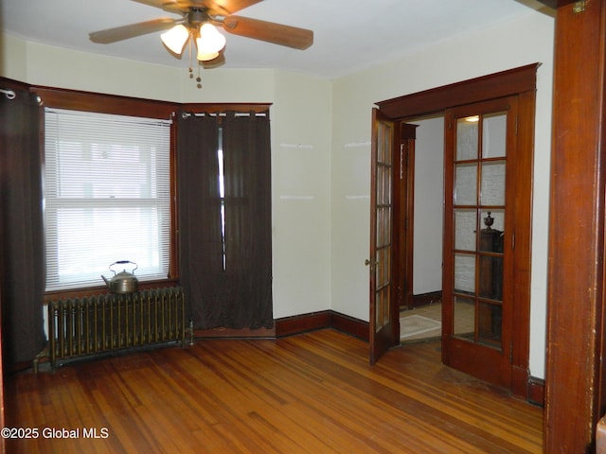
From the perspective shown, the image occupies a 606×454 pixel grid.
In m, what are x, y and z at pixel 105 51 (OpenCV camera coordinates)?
(-1.89, -1.68, 3.97)

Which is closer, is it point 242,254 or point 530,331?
point 530,331

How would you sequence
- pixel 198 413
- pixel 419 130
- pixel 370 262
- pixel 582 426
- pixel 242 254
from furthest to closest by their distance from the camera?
1. pixel 419 130
2. pixel 242 254
3. pixel 370 262
4. pixel 198 413
5. pixel 582 426

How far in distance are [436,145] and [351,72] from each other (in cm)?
225

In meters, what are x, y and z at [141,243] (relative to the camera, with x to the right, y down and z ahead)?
(-1.70, 0.17, 4.35)

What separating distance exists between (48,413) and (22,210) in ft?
5.55

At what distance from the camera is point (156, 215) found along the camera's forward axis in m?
4.43

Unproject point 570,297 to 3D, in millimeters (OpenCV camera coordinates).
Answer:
(1042, 275, 1613)

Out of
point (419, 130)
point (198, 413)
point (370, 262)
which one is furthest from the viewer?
point (419, 130)

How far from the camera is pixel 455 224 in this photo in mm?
3693

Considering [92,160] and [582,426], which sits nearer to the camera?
[582,426]

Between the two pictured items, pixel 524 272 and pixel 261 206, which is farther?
pixel 261 206

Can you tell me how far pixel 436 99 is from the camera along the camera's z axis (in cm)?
374

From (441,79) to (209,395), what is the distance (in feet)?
10.8

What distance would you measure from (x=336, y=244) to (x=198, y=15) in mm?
3026

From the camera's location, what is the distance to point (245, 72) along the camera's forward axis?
446 centimetres

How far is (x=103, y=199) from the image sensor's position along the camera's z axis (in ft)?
13.5

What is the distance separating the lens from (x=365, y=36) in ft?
11.7

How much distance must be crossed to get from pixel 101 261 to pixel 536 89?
413cm

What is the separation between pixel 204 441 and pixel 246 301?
1939 mm

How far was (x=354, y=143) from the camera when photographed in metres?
4.59

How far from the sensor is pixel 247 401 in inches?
123

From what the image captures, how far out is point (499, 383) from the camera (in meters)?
3.32
